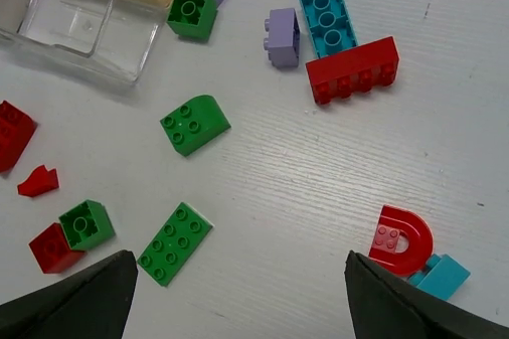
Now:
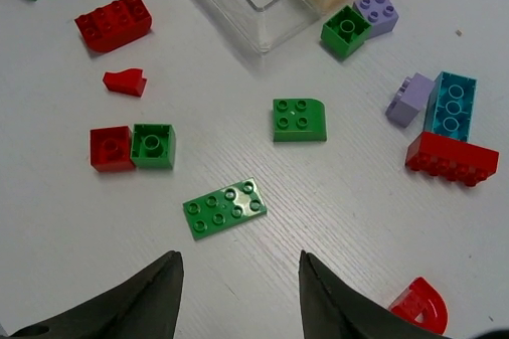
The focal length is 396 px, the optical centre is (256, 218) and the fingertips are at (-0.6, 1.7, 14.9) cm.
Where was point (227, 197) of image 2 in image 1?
[168, 234]
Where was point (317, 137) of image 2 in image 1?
[219, 129]
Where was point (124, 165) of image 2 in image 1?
[72, 257]
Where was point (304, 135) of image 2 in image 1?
[205, 135]
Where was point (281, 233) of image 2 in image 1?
[235, 239]
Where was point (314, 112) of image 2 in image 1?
[203, 108]
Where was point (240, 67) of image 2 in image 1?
[123, 107]
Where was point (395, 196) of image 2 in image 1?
[323, 137]
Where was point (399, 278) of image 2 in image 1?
[366, 216]
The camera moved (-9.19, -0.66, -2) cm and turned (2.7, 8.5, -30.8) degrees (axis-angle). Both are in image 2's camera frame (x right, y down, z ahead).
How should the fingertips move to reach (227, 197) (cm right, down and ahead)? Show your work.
In image 1: (168, 234)
Lens distortion: small
Corrected for the turn = (168, 234) rotated by (-2.7, -8.5, 30.8) degrees = (106, 188)
Parallax in x = 106 - 227 = -121 px
Pixels from centre = 106 - 256 = -150 px
Depth = (focal length * move right - pixels from centre * move ahead) / parallax = (396 * (-9.19) - (-150) * (-2)) / (-121) = (-3639.24 - 300) / (-121) = -3939.24 / (-121) = 32.6 cm
Right of the camera = (x - centre x) * depth / focal length = (227 - 256) * 32.6 / 396 = -2.4 cm
Down from the camera = (y - centre y) * depth / focal length = (197 - 218) * 32.6 / 396 = -1.7 cm
From the fingertips = (right, down, depth) - fingertips = (-2.4, -1.7, 32.6) - (-0.6, 1.7, 14.9) = (-1.8, -3.4, 17.7) cm
Would closing now pinch that exact spot? no
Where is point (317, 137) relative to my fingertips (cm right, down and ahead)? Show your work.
In image 1: (219, 129)
Lens distortion: small
Corrected for the turn = (219, 129) rotated by (-2.7, -8.5, 30.8) degrees = (209, 124)
Parallax in x = 209 - 317 = -108 px
Pixels from centre = 209 - 256 = -47 px
Depth = (focal length * move right - pixels from centre * move ahead) / parallax = (396 * (-9.19) - (-47) * (-2)) / (-108) = (-3639.24 - 94) / (-108) = -3733.24 / (-108) = 34.6 cm
Right of the camera = (x - centre x) * depth / focal length = (317 - 256) * 34.6 / 396 = 5.3 cm
Down from the camera = (y - centre y) * depth / focal length = (137 - 218) * 34.6 / 396 = -7.1 cm
From the fingertips = (right, down, depth) - fingertips = (5.3, -7.1, 34.6) - (-0.6, 1.7, 14.9) = (5.9, -8.8, 19.7) cm
Would closing now pinch that exact spot? no
